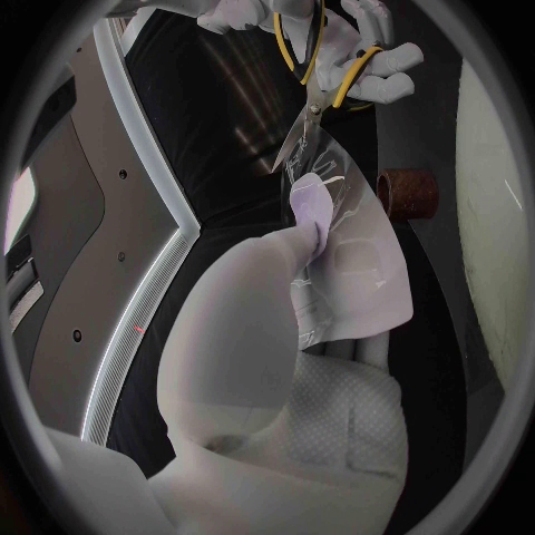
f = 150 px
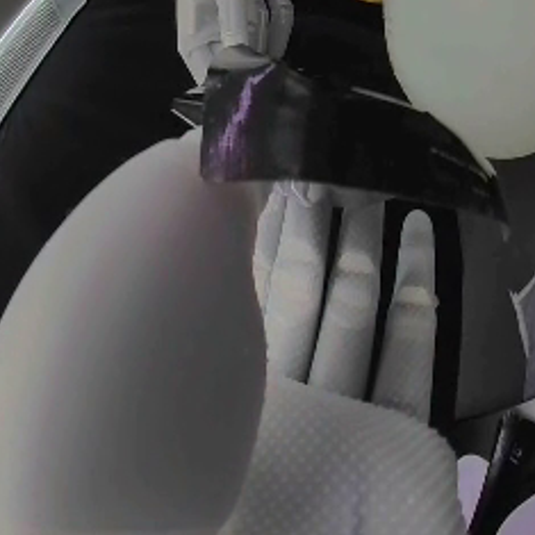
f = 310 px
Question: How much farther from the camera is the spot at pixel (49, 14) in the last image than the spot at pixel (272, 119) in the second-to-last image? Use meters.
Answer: 0.178 m

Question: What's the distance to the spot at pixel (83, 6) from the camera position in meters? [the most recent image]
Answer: 1.126 m

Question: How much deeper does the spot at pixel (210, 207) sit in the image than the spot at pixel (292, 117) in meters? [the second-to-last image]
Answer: 0.570 m

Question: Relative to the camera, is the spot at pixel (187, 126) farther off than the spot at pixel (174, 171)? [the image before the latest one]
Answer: nope

